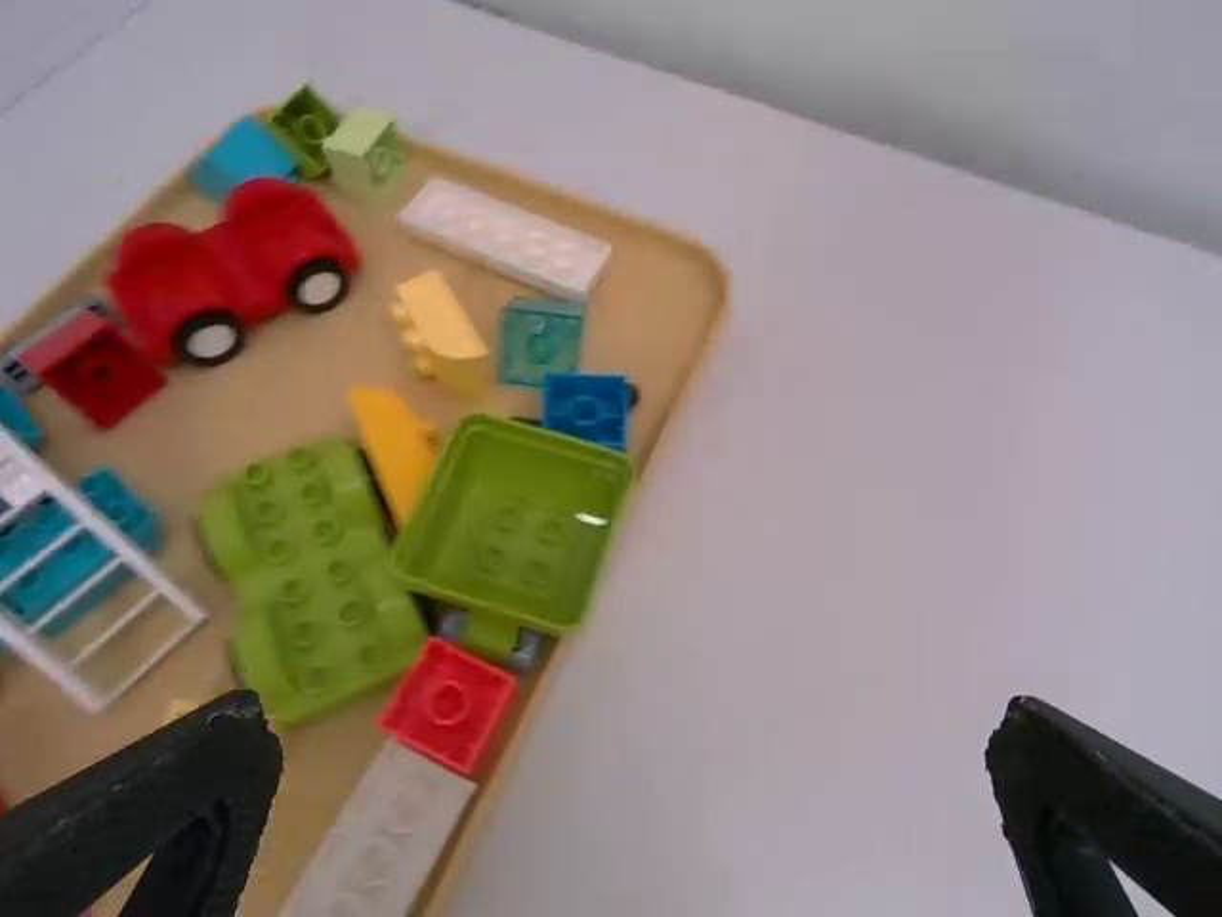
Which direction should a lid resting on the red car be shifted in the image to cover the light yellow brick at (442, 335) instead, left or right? right
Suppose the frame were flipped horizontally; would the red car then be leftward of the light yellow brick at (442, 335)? no
